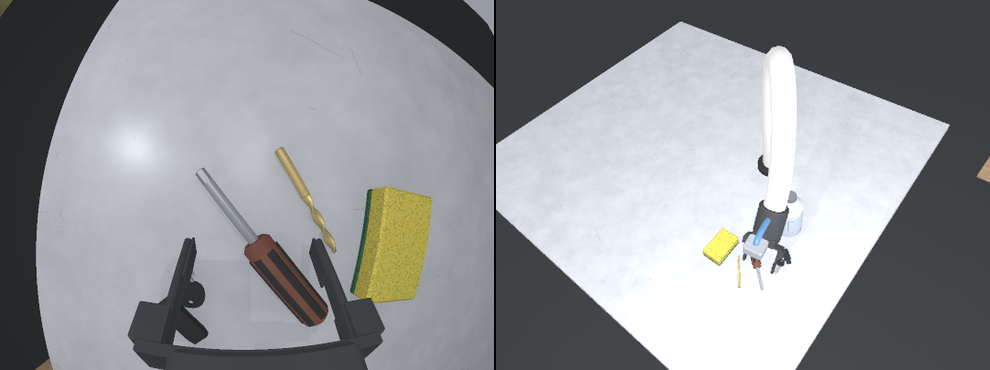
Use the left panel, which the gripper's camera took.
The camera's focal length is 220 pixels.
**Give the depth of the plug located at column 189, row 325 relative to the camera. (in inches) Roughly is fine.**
5 in.

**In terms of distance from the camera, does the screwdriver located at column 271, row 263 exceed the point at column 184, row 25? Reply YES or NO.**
NO.

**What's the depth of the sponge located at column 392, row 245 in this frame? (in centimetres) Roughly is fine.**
13 cm.

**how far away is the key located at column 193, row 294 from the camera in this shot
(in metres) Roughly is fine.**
0.14 m.

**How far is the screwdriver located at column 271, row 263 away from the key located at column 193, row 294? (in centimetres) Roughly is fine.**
6 cm.

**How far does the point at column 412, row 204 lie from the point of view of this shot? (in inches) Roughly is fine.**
5 in.

